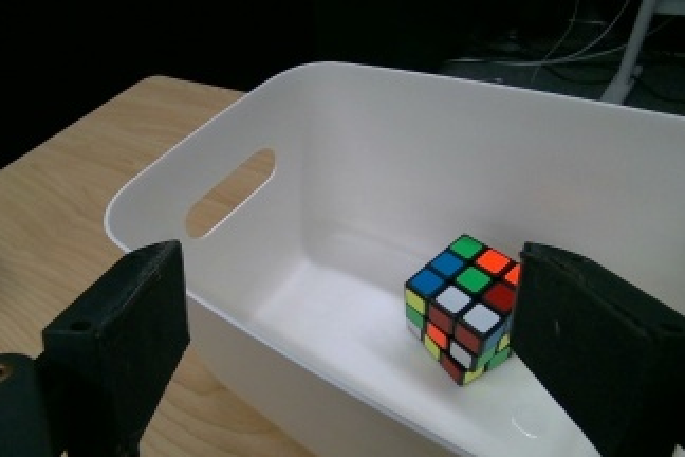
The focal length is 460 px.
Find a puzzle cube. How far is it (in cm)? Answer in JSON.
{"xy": [459, 290], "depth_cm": 26.4}
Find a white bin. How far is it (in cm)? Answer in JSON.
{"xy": [423, 157], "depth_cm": 30.0}
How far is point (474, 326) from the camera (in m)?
0.249
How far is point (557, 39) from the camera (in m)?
1.843
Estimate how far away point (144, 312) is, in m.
0.080
